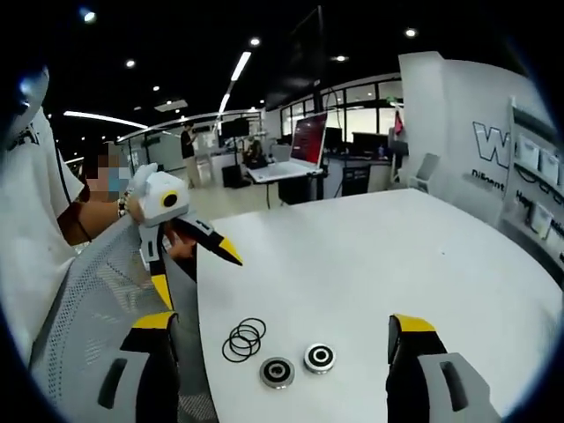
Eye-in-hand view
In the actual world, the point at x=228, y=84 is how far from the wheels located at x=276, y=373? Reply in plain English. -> The distance separating the point at x=228, y=84 and the wheels located at x=276, y=373 is roughly 445.0 cm.
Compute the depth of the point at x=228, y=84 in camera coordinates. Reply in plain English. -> From where the picture was taken, the point at x=228, y=84 is about 301.5 cm away.
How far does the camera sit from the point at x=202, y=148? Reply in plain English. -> The point at x=202, y=148 appears at a camera distance of 409.7 cm.
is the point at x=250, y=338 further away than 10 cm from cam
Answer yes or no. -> Yes.
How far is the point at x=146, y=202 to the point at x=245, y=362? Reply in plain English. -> The actual distance between the point at x=146, y=202 and the point at x=245, y=362 is close to 25.7 cm.
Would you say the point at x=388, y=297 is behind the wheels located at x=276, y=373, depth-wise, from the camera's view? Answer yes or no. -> Yes.
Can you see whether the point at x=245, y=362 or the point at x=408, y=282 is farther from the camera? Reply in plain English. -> Of the point at x=245, y=362 and the point at x=408, y=282, the one with the larger depth is the point at x=408, y=282.
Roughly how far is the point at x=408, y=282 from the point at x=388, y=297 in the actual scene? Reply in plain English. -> The segment joining the point at x=408, y=282 and the point at x=388, y=297 has a length of 7.1 cm.
